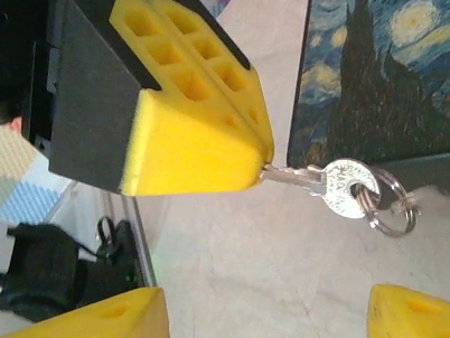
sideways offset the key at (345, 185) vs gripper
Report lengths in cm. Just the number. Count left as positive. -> -2.2
